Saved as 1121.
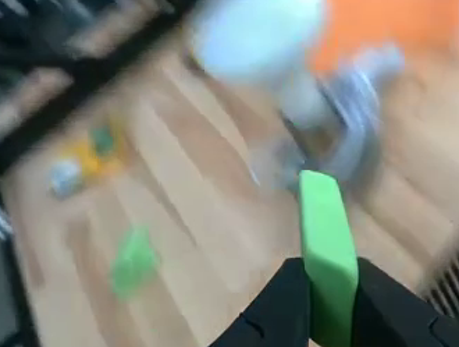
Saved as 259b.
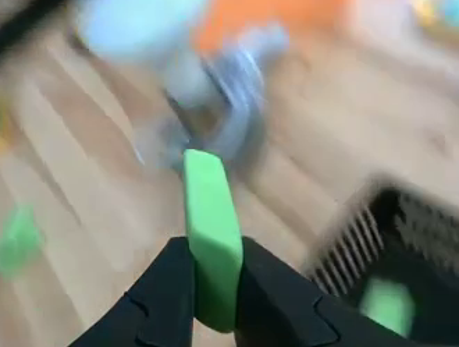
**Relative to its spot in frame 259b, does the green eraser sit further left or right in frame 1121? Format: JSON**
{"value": "right"}

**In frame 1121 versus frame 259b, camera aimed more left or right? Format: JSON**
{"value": "left"}

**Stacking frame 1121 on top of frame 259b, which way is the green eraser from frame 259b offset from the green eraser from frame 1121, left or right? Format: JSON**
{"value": "left"}

